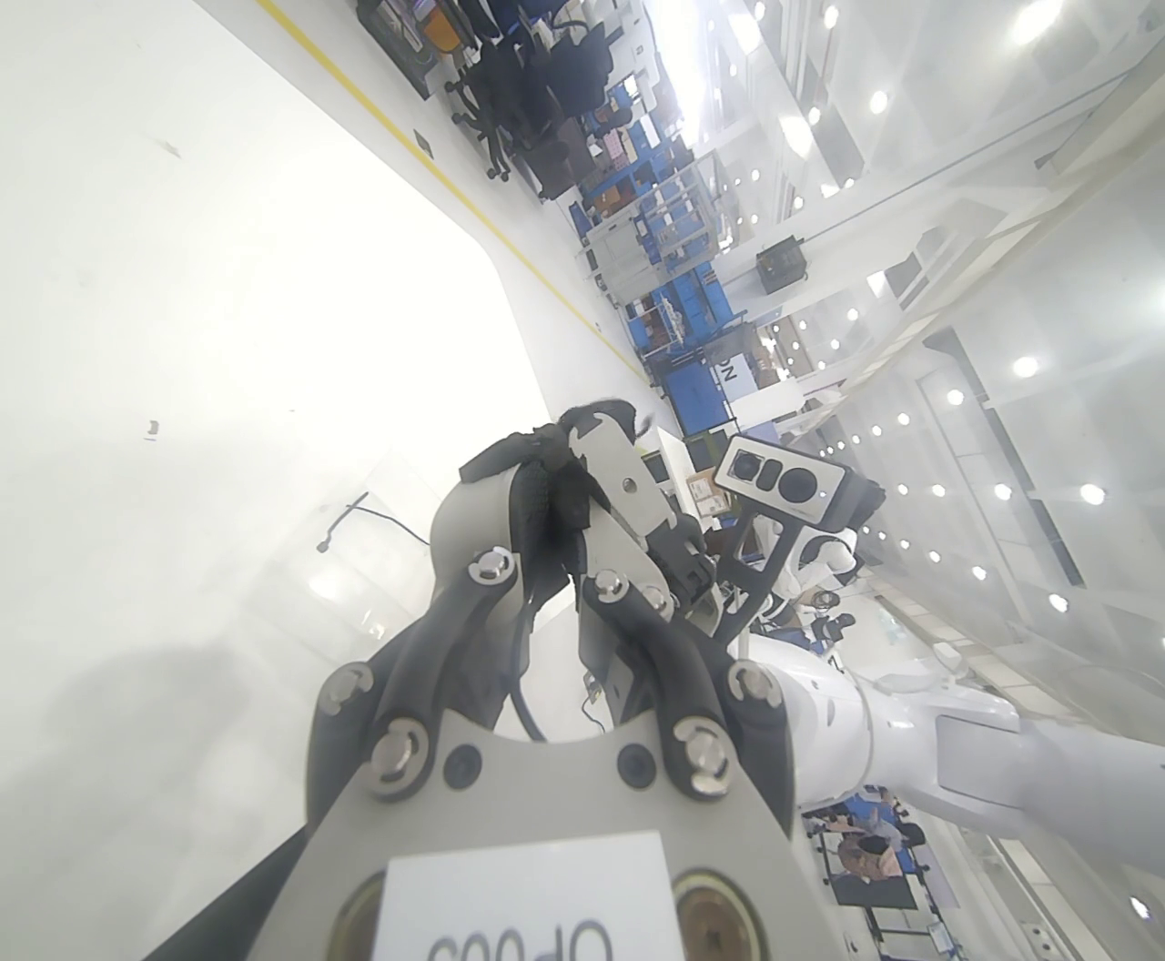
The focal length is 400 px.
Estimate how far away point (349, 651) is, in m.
0.251
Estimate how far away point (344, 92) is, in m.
1.760
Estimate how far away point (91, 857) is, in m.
0.145
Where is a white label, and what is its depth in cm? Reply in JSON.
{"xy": [524, 896], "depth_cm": 4.9}
